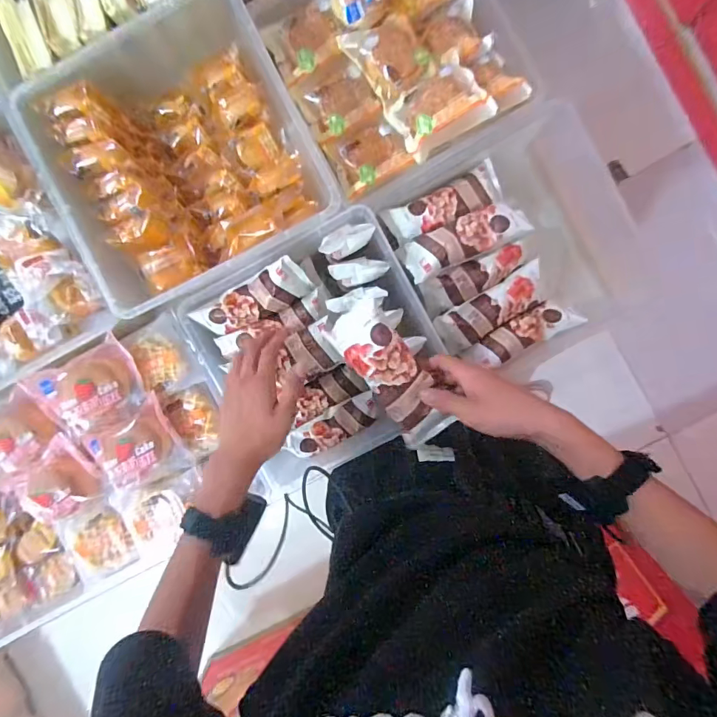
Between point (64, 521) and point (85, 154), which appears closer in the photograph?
point (85, 154)

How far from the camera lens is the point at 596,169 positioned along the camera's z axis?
1388 mm

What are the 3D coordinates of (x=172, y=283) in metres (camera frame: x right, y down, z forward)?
(-0.234, -0.095, 0.517)

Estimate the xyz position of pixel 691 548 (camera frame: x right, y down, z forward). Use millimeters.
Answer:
(259, 147, 337)

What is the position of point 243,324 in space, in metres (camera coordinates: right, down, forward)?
(-0.158, -0.048, 0.566)

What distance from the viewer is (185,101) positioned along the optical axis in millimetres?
526

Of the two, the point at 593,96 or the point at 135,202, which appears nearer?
the point at 135,202

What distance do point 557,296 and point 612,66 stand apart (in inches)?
38.66

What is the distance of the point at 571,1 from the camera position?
1.155 meters

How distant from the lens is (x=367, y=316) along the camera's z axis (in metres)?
0.437

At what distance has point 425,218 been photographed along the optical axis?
1.798ft

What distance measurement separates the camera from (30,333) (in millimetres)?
513

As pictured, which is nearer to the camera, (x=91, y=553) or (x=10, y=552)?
(x=91, y=553)

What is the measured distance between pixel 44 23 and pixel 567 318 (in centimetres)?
71.3

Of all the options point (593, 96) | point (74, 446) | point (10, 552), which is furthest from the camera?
point (593, 96)

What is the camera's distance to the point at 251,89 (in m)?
0.505

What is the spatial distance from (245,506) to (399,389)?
0.202 m

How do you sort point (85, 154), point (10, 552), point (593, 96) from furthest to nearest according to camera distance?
point (593, 96) → point (10, 552) → point (85, 154)

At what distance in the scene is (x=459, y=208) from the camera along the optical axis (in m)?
0.558

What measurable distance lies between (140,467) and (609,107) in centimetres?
155.7

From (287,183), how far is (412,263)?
0.618 feet

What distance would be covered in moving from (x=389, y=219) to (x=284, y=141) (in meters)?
0.177

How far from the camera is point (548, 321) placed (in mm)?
564
